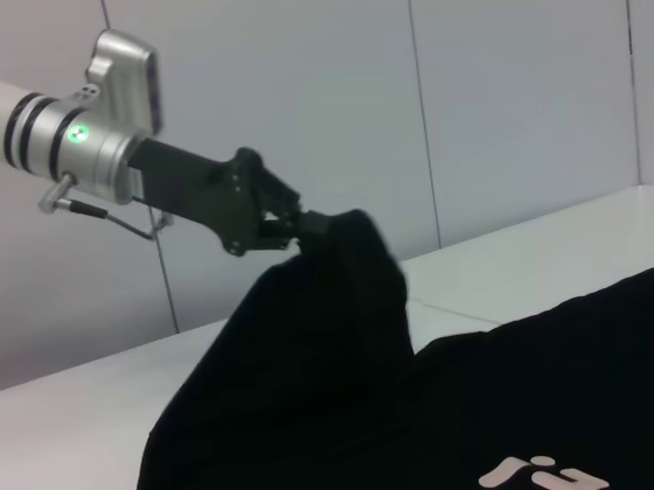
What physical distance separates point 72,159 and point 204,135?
323 millimetres

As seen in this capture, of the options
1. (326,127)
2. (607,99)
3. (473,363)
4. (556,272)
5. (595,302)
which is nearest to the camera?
(473,363)

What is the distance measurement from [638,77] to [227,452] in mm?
924

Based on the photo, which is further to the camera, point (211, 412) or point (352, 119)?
point (352, 119)

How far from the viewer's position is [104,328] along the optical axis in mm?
811

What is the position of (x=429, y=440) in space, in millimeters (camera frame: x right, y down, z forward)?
(64, 122, 443)

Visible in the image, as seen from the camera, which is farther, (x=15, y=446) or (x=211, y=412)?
(x=15, y=446)

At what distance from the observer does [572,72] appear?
1062 millimetres

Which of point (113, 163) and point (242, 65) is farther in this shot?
point (242, 65)

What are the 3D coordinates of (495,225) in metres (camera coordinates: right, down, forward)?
(0.250, -0.029, 1.047)

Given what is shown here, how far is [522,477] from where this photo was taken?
0.392 meters

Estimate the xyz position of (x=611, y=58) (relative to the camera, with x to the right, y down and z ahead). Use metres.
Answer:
(0.437, -0.287, 1.088)

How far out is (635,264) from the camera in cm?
75.8

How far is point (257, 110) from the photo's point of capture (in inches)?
33.93

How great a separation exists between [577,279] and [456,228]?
29.6 cm

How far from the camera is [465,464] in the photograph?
0.412m

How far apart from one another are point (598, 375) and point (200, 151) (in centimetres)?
52.0

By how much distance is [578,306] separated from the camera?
643 mm

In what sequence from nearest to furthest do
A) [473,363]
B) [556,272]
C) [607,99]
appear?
[473,363]
[556,272]
[607,99]

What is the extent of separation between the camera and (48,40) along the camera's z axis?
2.471 feet

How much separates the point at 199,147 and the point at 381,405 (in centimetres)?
45.0

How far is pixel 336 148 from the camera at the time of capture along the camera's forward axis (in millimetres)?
916

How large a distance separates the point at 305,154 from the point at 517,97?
1.139 ft
